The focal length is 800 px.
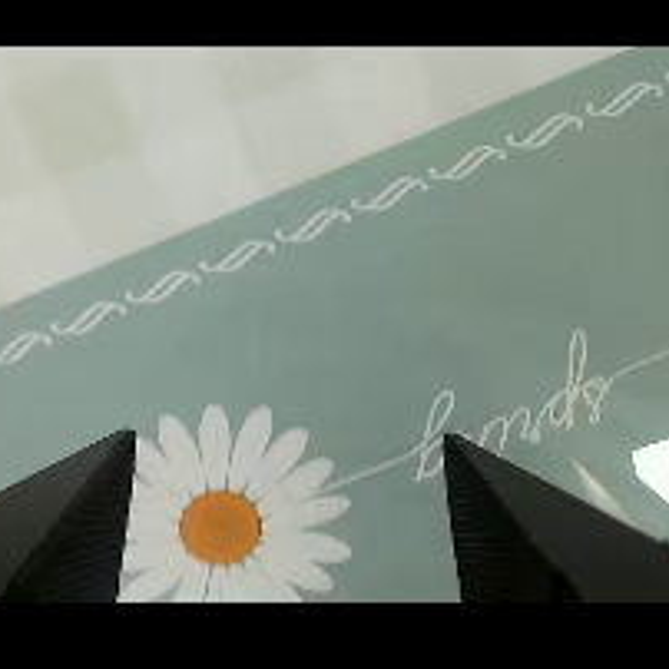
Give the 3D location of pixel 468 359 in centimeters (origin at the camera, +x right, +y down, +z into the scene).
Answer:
(6.0, 1.1, 35.9)

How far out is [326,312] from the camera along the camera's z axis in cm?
34.7

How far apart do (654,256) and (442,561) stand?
17.0 cm

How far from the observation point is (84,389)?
1.127 ft

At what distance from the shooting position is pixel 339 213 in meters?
0.337

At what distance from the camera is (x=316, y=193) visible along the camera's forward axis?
0.334 m

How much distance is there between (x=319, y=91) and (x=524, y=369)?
0.152m

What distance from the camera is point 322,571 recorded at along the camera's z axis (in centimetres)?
37.7

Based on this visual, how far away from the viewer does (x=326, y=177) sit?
33.2 cm

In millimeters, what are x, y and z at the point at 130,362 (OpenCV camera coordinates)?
(-89, 12, 343)

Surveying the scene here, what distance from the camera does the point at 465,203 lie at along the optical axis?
341mm

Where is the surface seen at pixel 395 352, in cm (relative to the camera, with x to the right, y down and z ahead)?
(2.7, 0.8, 35.4)

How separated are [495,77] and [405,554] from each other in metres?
0.219

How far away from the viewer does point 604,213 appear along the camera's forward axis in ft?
1.144

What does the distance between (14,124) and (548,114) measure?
0.715 feet

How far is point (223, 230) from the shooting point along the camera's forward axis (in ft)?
1.093

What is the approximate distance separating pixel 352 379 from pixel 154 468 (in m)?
0.098

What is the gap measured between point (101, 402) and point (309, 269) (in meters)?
0.109
